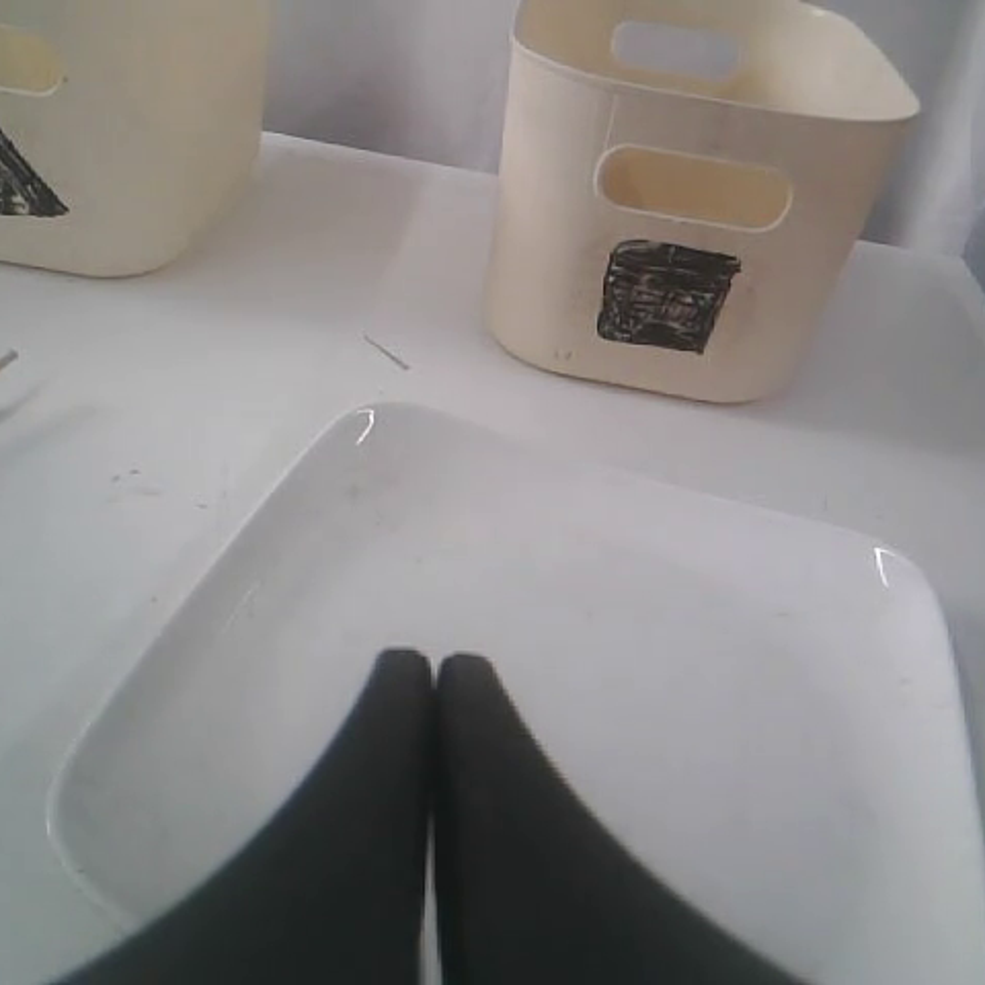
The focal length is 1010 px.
Question: From this vantage point, how far off is the square bin near (684, 206)?
A) 25.1 centimeters B) 45.4 centimeters
Answer: B

Question: In the wrist-mounted camera's picture, how far above or below the tool's aim does the square bin near (684, 206) appear in cm?
Answer: 1.5 centimeters up

Question: how far forward along the gripper's pointing direction is the triangle bin near (70, 124) relative to the finger tips
A) 21.1 centimeters B) 39.8 centimeters
Answer: B

Question: If you want to line up with the triangle bin near (70, 124), is it a left or a right move?
A) left B) right
Answer: A

Question: Operator question: is the white plate near (643, 618) to the gripper's left in this view?
A) No B) Yes
Answer: A

Question: How far ahead of the fingertips, in the direction they point, is the white plate near (643, 618)?
A) 11.6 centimeters B) 22.3 centimeters
Answer: B

Question: What lateral offset do the fingertips have to make up to be aligned with the square bin near (684, 206)?
A) 11.6 centimeters right B) 11.6 centimeters left
Answer: A

